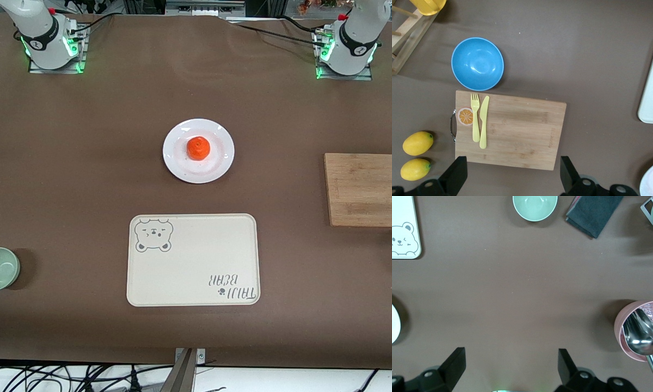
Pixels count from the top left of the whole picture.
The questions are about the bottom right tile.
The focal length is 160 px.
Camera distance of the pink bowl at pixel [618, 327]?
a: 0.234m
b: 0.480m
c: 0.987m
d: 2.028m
b
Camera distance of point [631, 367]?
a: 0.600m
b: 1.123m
a
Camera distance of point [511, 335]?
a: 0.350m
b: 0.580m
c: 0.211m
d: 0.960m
b
